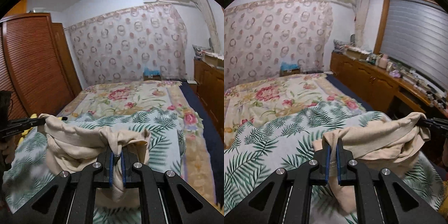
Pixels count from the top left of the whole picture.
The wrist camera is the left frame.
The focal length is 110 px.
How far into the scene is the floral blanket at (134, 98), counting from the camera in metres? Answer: 1.051 m
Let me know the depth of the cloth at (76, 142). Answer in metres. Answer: 0.148 m
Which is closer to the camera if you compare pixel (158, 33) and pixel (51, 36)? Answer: Pixel (51, 36)
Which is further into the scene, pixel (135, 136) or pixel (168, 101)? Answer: Pixel (168, 101)
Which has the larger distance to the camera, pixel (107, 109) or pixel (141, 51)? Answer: Pixel (141, 51)
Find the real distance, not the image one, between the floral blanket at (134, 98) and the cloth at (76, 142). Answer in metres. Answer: 0.963 m
